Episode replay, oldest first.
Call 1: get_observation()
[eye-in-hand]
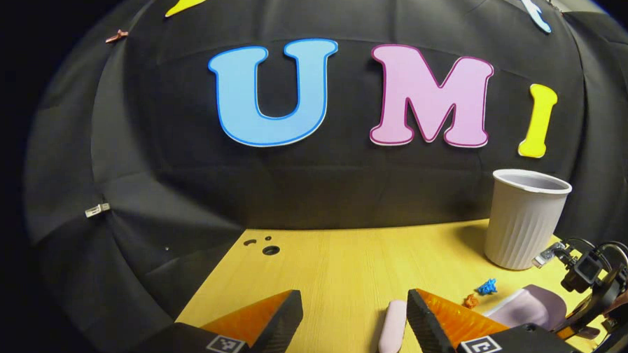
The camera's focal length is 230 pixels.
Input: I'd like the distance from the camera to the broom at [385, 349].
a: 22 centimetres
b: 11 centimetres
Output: a
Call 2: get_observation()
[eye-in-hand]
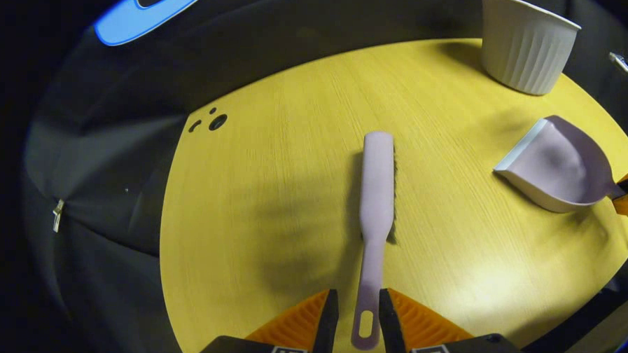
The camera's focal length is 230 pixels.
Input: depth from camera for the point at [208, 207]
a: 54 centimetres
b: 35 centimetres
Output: b
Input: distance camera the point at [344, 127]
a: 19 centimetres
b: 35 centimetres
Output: b
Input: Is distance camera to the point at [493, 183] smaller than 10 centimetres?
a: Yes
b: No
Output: b
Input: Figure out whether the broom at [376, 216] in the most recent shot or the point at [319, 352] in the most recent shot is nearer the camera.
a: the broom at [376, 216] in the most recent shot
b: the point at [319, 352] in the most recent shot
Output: b
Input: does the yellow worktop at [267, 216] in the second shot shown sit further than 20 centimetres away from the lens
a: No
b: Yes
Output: b
